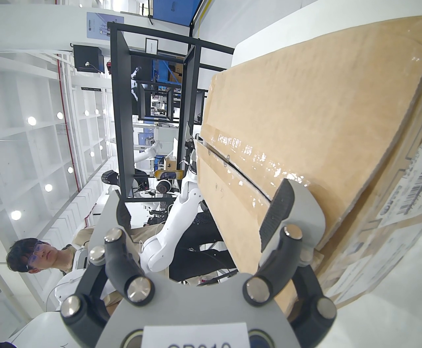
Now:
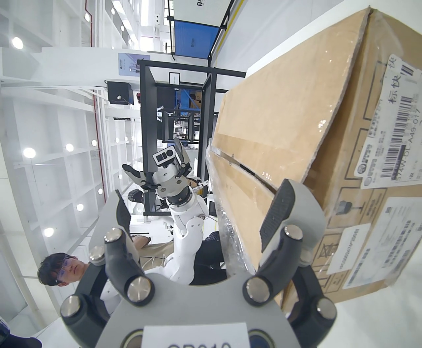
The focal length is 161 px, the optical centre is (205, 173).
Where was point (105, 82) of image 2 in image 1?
[71, 45]
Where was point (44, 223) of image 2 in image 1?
[10, 206]
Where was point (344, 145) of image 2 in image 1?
[377, 188]
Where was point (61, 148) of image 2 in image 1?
[22, 122]
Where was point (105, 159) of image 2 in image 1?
[73, 135]
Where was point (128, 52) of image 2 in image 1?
[98, 12]
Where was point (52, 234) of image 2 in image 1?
[19, 217]
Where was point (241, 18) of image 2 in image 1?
out of view
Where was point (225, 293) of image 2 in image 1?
on the gripper
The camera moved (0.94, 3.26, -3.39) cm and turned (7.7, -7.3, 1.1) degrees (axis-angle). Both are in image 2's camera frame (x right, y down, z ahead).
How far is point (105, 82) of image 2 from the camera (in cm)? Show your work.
Match in image 1: (71, 45)
Lens distortion: too large to triangulate
Depth by eye ≈ 335.4 cm
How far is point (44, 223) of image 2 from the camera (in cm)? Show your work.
Match in image 1: (10, 206)
Lens distortion: too large to triangulate
Depth by eye ≈ 312.8 cm
